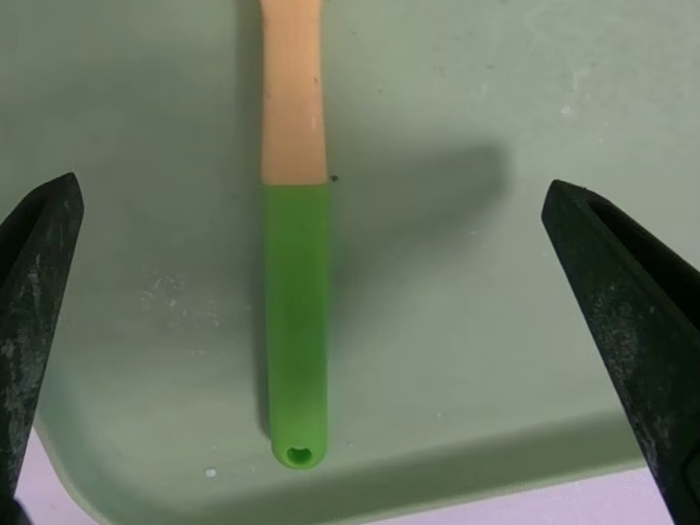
### If someone looks at this photo as it is, which side, left or right, should they search for the green tray at [601, 23]?
Right.

### Suppose someone pokes the green tray at [601, 23] so it slides left in the picture; does it go toward the centre or away from the centre of the frame?
Toward the centre.

